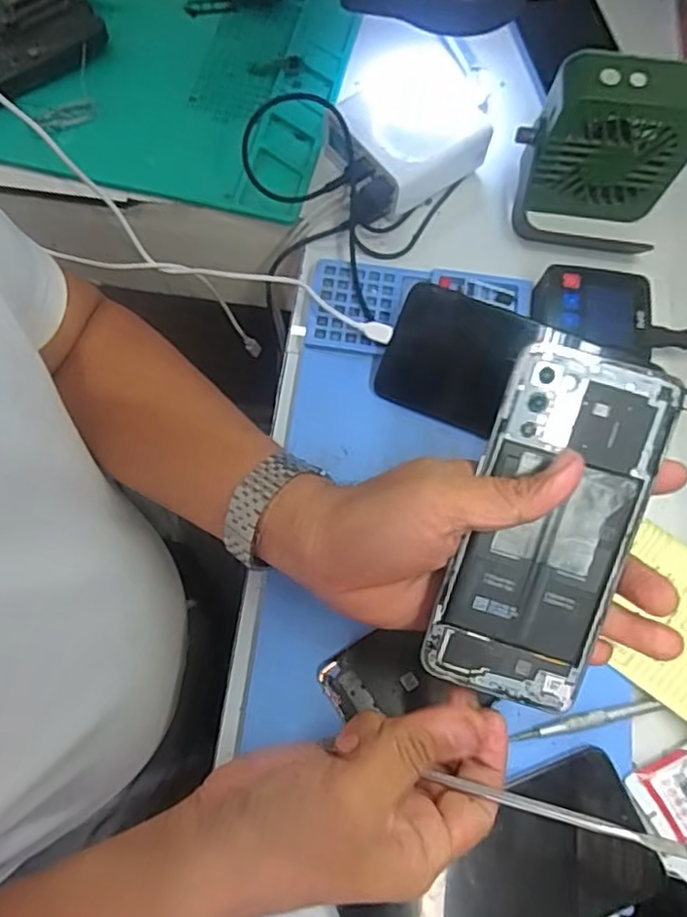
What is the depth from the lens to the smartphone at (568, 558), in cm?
28.2
